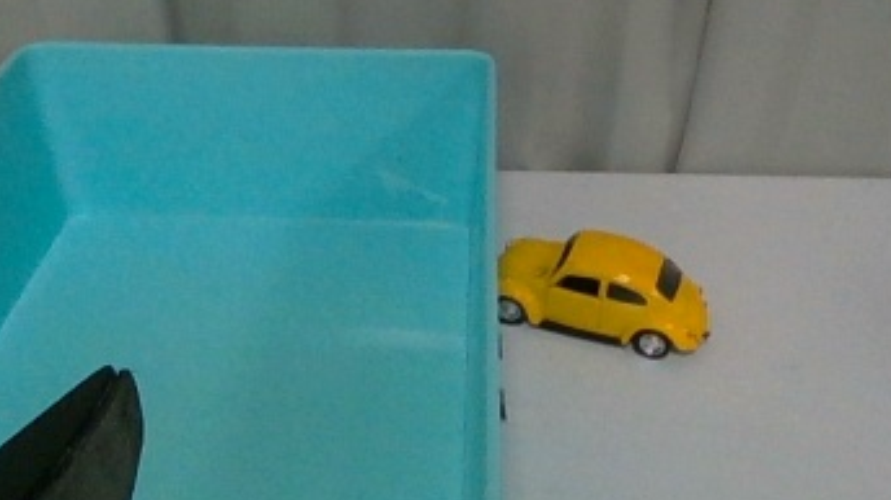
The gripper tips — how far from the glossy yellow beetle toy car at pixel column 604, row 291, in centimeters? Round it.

About 38 centimeters

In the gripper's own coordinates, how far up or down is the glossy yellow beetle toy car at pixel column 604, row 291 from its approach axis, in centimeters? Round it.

22 centimeters down

